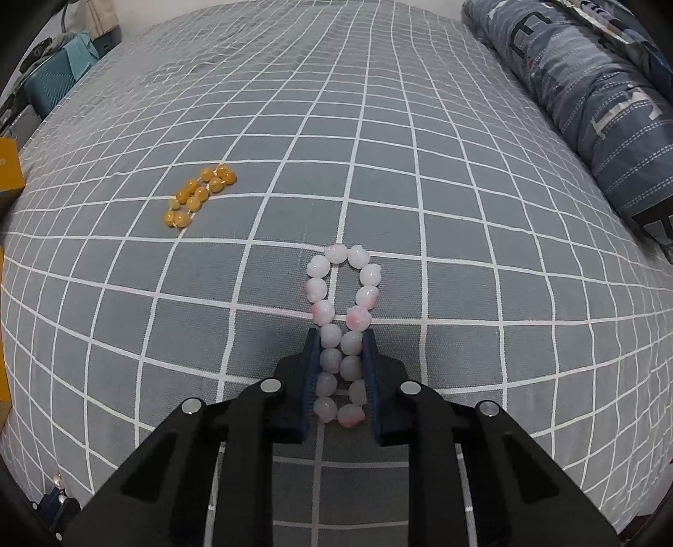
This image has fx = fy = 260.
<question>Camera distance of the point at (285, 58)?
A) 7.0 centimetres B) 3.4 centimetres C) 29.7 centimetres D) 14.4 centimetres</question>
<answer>C</answer>
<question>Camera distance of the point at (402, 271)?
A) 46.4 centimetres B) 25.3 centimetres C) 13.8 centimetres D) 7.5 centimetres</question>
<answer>C</answer>
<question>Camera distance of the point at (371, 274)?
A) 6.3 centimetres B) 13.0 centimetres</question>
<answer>B</answer>
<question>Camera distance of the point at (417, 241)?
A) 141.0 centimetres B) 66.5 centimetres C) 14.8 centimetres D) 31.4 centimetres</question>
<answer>C</answer>
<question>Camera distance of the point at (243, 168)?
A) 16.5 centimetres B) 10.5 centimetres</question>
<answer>A</answer>
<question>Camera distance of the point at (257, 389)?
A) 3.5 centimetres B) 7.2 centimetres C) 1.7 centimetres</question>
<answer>B</answer>
